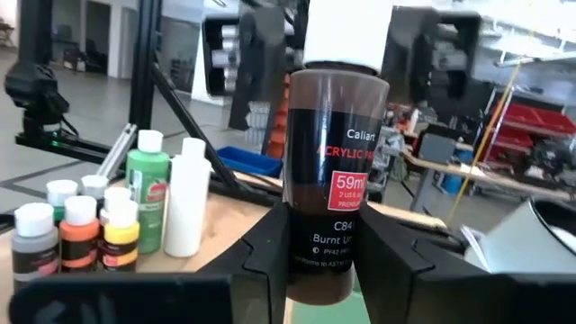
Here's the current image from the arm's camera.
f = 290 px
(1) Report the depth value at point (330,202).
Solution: 90 millimetres
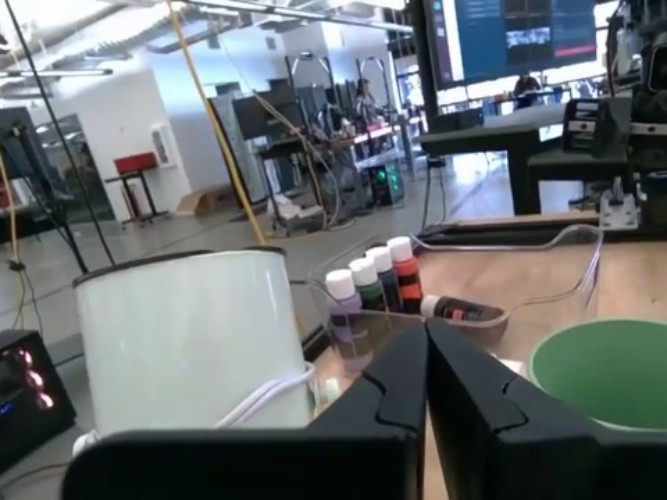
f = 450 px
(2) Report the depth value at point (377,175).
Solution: 4942 millimetres
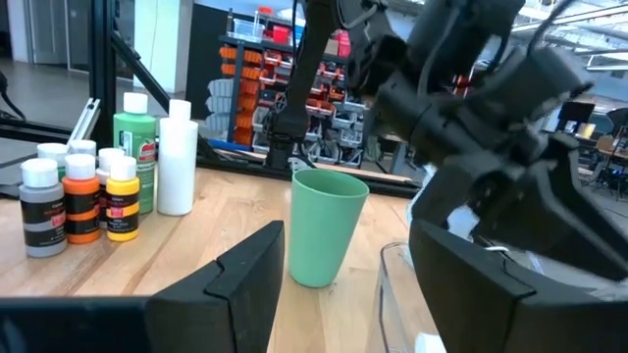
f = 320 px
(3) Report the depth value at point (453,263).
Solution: 79 millimetres
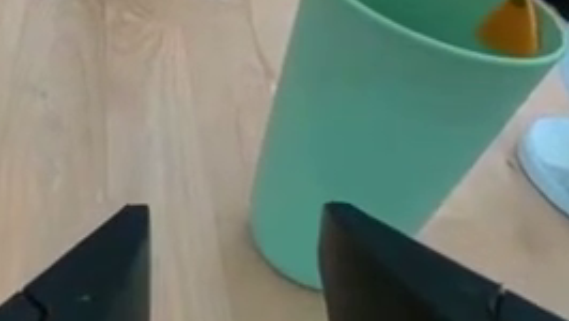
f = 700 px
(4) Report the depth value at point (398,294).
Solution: 82 millimetres
